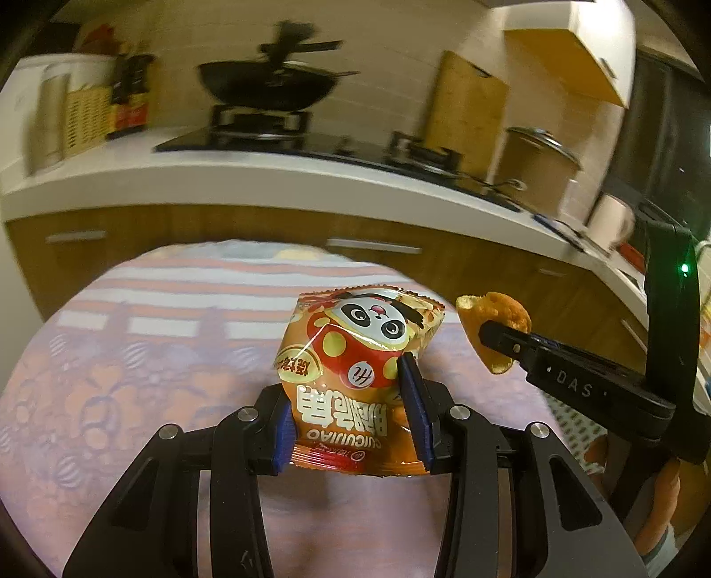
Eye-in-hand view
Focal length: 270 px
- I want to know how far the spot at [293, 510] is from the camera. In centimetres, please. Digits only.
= 12.7
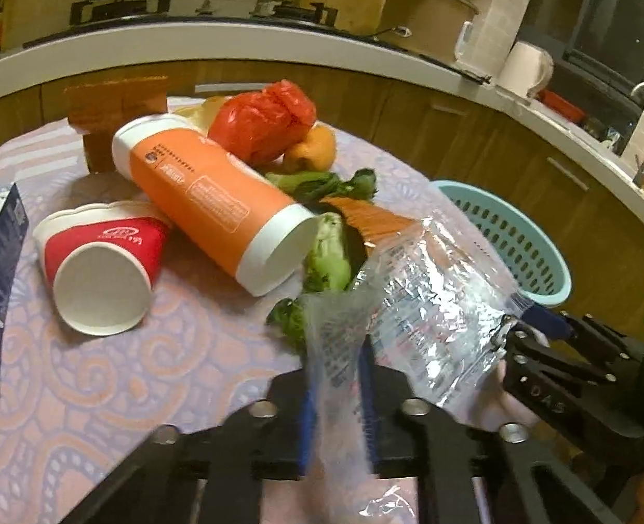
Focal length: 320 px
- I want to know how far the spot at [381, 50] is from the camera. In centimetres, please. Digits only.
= 46.0
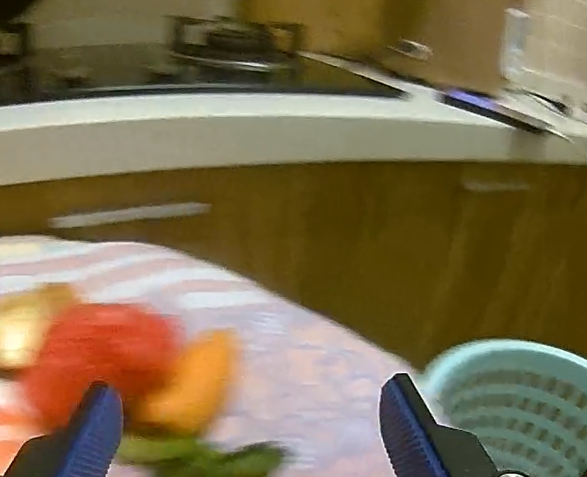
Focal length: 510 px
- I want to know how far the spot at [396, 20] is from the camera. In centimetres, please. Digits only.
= 79.1
